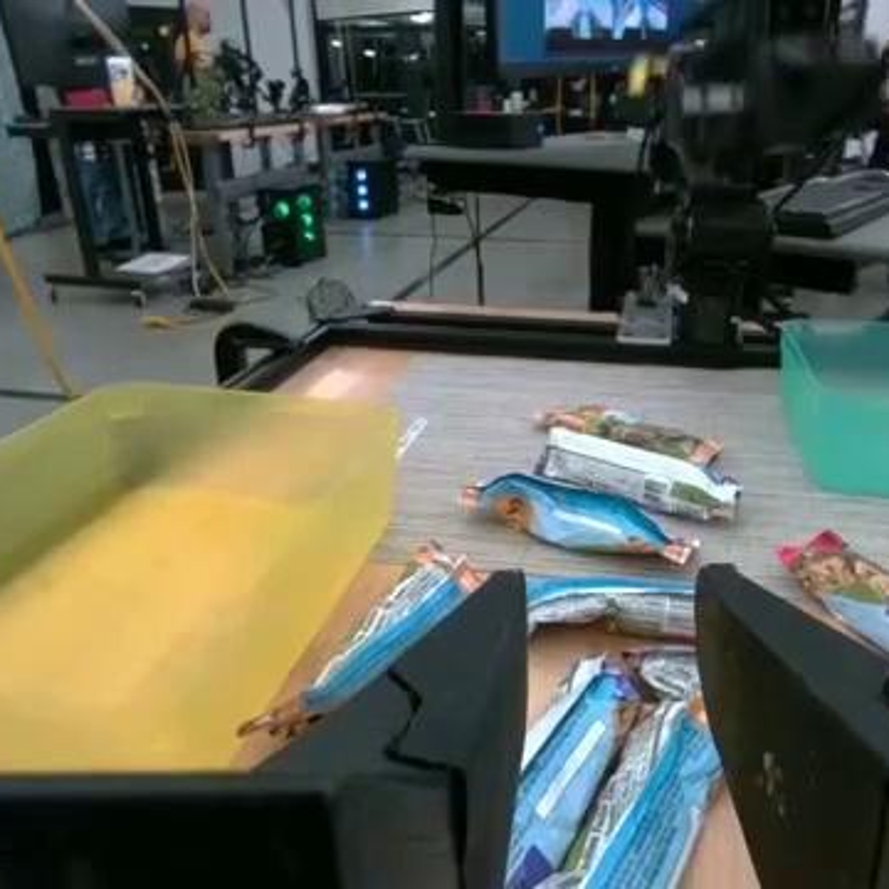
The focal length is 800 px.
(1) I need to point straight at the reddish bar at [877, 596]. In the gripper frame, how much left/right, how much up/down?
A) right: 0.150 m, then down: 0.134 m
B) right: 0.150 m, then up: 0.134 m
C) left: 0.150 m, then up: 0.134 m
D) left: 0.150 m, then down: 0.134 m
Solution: A
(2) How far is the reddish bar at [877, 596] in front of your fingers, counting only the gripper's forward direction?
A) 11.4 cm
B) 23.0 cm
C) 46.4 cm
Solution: B
